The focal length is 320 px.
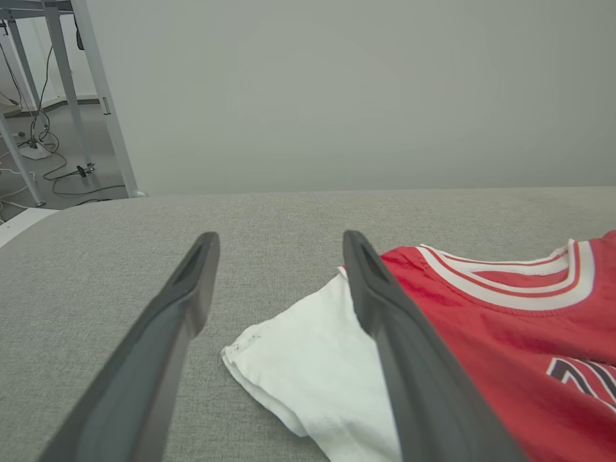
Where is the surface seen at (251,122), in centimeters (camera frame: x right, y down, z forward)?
(-11.2, -21.6, 60.7)

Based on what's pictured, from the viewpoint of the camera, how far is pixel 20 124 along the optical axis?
6.242 feet

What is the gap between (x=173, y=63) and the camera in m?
0.536

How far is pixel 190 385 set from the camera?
201 millimetres

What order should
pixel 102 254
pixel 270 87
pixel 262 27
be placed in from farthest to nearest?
pixel 270 87 > pixel 262 27 > pixel 102 254

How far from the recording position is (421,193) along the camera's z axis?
0.450 metres

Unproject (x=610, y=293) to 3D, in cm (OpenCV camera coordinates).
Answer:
(23.6, 4.9, 26.5)

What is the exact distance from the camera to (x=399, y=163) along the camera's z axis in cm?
66.9

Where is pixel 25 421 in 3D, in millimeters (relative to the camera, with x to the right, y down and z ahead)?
(-178, 122, 173)

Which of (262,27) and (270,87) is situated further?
(270,87)

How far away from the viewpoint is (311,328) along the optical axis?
0.237 metres

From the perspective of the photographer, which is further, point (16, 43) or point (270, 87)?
point (16, 43)

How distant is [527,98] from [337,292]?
585 mm

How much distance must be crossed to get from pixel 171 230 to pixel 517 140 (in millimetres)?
666

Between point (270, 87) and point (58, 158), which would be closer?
point (270, 87)

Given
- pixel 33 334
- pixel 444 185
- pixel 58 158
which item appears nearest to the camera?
pixel 33 334

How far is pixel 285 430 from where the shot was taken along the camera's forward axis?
186 millimetres

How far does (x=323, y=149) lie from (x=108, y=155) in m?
1.464

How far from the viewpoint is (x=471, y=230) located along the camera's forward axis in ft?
1.179

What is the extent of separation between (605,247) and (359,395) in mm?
261

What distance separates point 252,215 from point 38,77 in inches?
114.76

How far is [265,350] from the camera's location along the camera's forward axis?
21.6cm

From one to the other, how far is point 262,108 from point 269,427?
1.780ft
